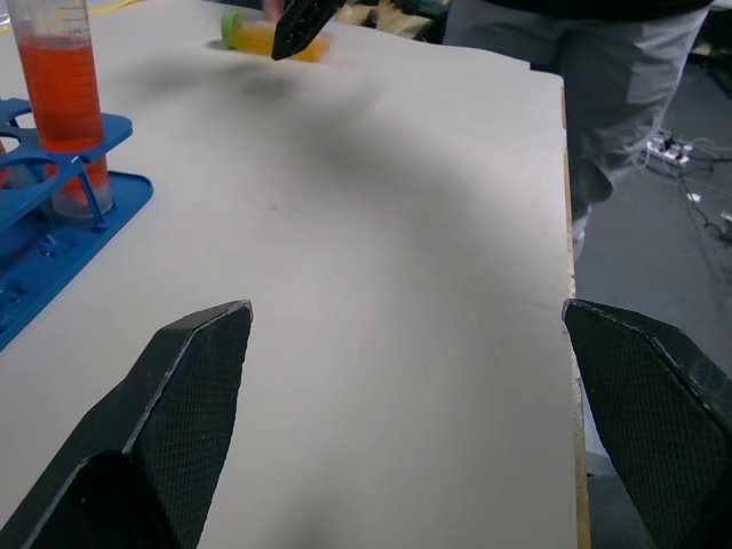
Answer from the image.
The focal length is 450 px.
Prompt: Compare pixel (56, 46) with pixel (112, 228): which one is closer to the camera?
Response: Pixel (56, 46).

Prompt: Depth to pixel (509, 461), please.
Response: 169 mm.

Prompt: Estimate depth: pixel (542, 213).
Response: 309 mm.

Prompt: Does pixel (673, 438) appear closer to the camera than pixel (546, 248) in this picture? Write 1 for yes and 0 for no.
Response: 1

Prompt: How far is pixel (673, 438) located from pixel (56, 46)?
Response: 264 mm.

